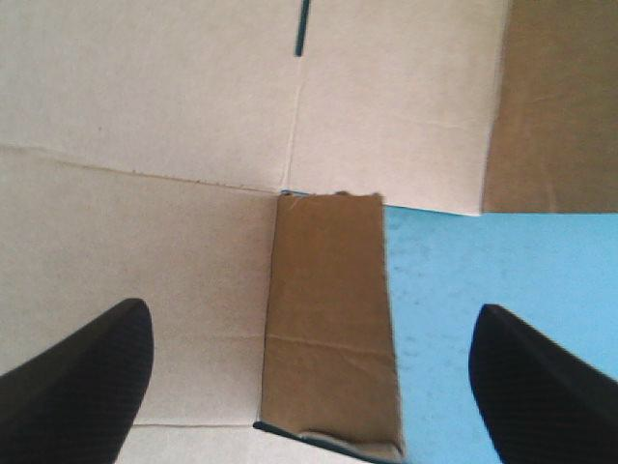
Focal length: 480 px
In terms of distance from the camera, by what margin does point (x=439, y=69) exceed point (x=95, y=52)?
The gap is 58 mm.
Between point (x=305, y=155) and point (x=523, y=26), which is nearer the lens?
It looks like point (x=305, y=155) is nearer.
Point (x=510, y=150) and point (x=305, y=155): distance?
That's roughly 118 mm.
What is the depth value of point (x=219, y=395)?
Maybe 214 mm.
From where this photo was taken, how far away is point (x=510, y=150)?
Approximately 264 mm.
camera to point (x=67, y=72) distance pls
I'd estimate 192 mm.
